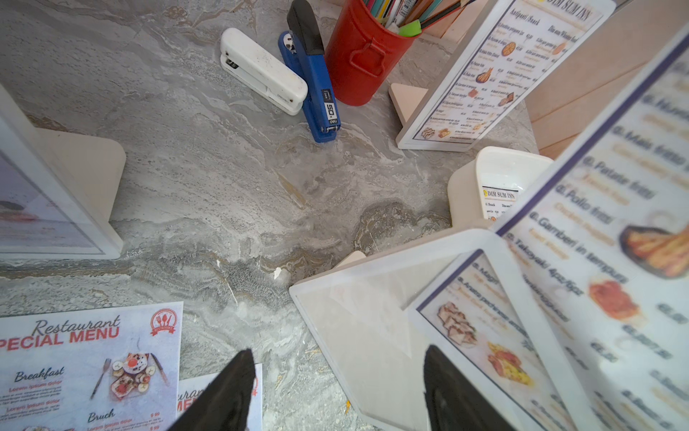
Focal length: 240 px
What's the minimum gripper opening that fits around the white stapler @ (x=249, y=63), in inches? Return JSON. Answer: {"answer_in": 1.7}
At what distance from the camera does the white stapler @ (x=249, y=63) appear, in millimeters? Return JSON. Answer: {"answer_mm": 268}
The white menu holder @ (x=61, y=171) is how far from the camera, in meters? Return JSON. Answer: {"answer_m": 0.131}
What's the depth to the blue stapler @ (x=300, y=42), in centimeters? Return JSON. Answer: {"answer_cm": 28.9}
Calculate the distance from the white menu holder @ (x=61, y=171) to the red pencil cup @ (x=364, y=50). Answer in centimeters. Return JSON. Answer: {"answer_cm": 27.3}
